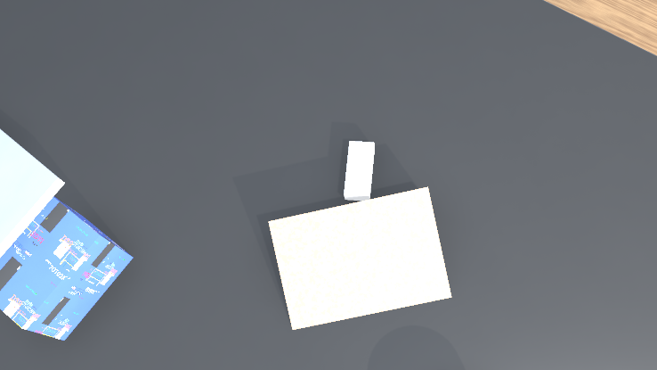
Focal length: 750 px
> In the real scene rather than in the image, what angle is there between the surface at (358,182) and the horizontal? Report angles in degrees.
0 degrees
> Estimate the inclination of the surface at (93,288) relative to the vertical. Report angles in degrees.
0 degrees
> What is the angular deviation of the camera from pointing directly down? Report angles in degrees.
19 degrees
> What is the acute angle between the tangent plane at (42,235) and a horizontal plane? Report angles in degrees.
0 degrees
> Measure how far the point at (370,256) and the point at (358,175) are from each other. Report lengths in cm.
8.0 cm
